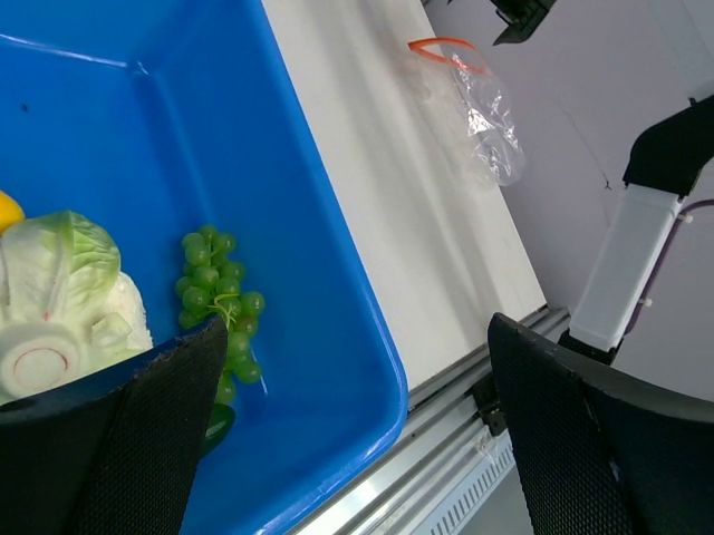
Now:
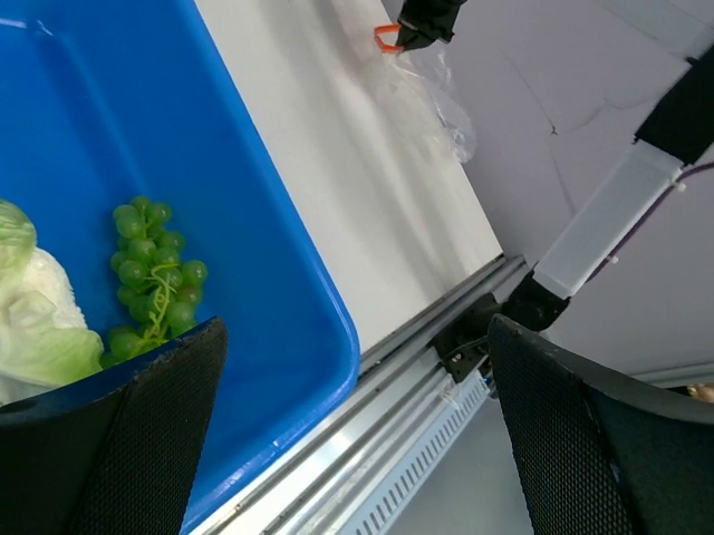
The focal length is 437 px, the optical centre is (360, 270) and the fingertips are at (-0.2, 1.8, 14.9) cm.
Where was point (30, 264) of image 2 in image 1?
[114, 287]
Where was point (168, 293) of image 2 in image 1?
[228, 322]
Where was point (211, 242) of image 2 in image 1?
[271, 275]
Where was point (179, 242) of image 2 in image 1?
[239, 272]
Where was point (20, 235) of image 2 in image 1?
[108, 259]
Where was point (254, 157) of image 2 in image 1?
[320, 194]
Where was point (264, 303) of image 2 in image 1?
[318, 340]
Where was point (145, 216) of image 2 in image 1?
[211, 245]
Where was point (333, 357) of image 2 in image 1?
[380, 400]
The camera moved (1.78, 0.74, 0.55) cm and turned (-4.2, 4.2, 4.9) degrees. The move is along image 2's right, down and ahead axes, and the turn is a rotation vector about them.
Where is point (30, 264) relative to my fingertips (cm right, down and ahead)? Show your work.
Same point in image 1: (114, 287)
Lens distortion: small
Corrected for the turn = (114, 287) rotated by (4.2, -4.2, -4.9) degrees = (72, 278)
Disparity in x = 72 - 30 = 42 px
Pixels from centre = 72 - 360 = -288 px
Depth = (focal length * move right - pixels from centre * move ahead) / disparity = (437 * 1.78 - (-288) * 0.55) / 42 = (777.86 - (-158.4)) / 42 = 936.26 / 42 = 22.3 cm
Right of the camera: about -17.1 cm
Down from the camera: about -0.3 cm
From the fingertips = (right, down, depth) - fingertips = (-17.1, -0.3, 22.3) - (-0.2, 1.8, 14.9) = (-16.9, -2.1, 7.4) cm
Between the fingers? no
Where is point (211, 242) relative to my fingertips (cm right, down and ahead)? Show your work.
Same point in image 1: (271, 275)
Lens distortion: small
Corrected for the turn = (271, 275) rotated by (4.2, -4.2, -4.9) degrees = (236, 252)
Disparity in x = 236 - 211 = 25 px
Pixels from centre = 236 - 360 = -124 px
Depth = (focal length * move right - pixels from centre * move ahead) / disparity = (437 * 1.78 - (-124) * 0.55) / 25 = (777.86 - (-68.2)) / 25 = 846.06 / 25 = 33.8 cm
Right of the camera = (x - centre x) * depth / focal length = (211 - 360) * 33.8 / 437 = -11.5 cm
Down from the camera = (y - centre y) * depth / focal length = (242 - 270) * 33.8 / 437 = -2.2 cm
From the fingertips = (right, down, depth) - fingertips = (-11.5, -2.2, 33.8) - (-0.2, 1.8, 14.9) = (-11.3, -4.0, 18.9) cm
Between the fingers? no
